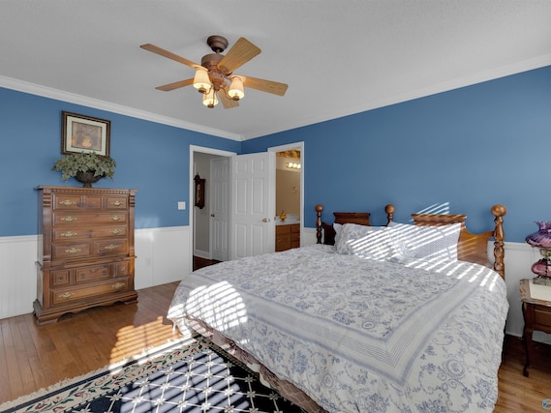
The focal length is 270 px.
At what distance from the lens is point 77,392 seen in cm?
180

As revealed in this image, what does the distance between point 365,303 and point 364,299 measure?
0.07 m

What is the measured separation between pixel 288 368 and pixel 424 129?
297 cm

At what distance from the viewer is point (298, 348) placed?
144cm

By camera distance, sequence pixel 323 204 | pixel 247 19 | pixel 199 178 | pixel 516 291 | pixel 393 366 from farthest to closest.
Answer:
pixel 199 178
pixel 323 204
pixel 516 291
pixel 247 19
pixel 393 366

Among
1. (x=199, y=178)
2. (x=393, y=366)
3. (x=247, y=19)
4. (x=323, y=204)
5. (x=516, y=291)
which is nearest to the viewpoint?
(x=393, y=366)

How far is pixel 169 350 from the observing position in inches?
91.6

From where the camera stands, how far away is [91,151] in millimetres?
3518

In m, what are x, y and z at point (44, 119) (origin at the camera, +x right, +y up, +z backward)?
(-2.71, 1.02, -3.17)

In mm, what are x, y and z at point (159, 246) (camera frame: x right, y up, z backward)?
(-1791, -611, -4196)

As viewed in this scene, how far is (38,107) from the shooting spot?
313 centimetres

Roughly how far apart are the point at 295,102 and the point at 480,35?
76.2 inches

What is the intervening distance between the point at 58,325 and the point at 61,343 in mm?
487

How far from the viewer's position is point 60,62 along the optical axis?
100 inches

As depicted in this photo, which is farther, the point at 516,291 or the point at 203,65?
the point at 516,291

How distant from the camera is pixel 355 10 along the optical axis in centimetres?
188

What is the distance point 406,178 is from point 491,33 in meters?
1.55

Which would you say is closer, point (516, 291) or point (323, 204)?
point (516, 291)

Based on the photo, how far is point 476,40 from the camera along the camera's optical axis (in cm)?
223

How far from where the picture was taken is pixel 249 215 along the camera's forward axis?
4.80 meters

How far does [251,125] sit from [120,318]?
3.31 metres

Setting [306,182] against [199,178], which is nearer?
[306,182]

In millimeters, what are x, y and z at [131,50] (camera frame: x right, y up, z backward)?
(-1244, 1343, -2343)
